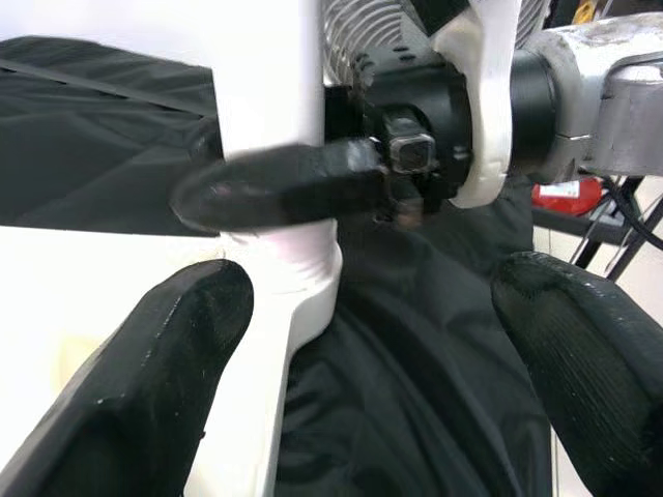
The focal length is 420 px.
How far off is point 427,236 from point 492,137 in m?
0.17

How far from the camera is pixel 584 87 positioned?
130 mm

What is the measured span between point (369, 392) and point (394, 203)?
11.3cm

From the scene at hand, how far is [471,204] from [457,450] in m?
0.11

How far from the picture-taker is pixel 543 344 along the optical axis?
3.02 inches

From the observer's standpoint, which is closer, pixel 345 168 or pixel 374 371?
pixel 345 168

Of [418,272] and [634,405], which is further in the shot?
[418,272]

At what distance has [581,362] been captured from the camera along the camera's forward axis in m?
0.07

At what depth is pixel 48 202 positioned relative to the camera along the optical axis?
0.30m

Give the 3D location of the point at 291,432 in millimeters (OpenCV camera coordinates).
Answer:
(-21, 84, 188)

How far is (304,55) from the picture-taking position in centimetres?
13.8

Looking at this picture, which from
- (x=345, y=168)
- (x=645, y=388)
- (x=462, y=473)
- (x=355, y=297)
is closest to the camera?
(x=645, y=388)

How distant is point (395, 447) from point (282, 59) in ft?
0.55

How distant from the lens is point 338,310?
0.24m

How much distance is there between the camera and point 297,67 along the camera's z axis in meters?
0.14

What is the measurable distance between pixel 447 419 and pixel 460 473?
0.078 ft

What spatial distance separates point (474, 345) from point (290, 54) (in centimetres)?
17.6

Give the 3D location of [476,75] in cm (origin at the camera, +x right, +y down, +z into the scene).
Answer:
(4.1, -5.2, 12.2)

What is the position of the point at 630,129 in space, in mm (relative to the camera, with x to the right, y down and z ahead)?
(97, -40, 136)

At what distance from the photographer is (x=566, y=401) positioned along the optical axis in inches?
2.77

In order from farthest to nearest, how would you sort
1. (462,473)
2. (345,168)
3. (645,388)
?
(462,473)
(345,168)
(645,388)

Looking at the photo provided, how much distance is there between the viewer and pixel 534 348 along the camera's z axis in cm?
8.0

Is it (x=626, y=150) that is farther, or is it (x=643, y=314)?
(x=626, y=150)
